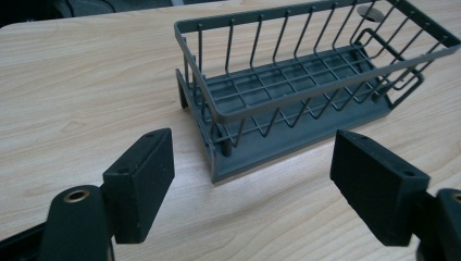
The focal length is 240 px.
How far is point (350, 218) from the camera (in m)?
0.22
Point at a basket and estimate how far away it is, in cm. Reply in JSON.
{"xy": [301, 70], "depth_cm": 28.1}
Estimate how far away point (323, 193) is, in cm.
22.8
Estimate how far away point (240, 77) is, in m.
0.26
